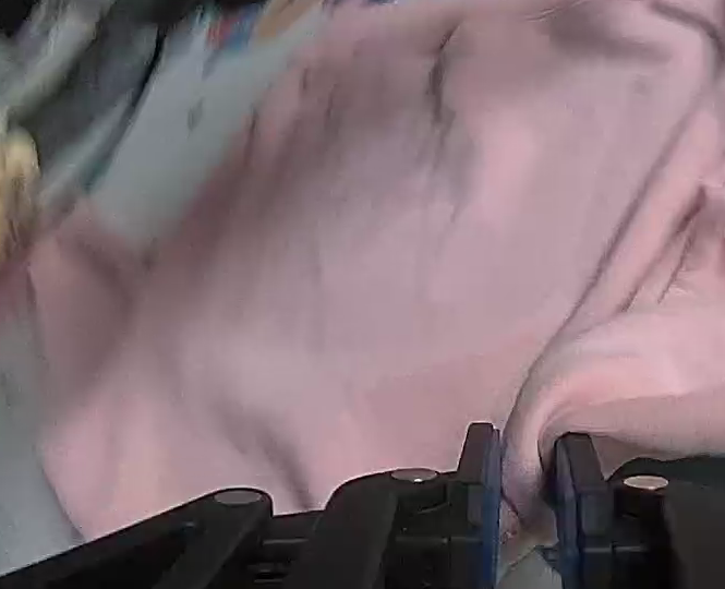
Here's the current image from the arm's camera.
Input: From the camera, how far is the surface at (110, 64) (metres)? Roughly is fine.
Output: 0.74m
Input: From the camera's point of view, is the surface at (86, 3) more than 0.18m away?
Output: yes
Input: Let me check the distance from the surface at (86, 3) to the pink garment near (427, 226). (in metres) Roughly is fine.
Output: 0.16m
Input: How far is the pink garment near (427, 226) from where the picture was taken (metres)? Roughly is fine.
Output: 0.32m
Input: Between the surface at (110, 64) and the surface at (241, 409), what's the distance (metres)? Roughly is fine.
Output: 0.52m
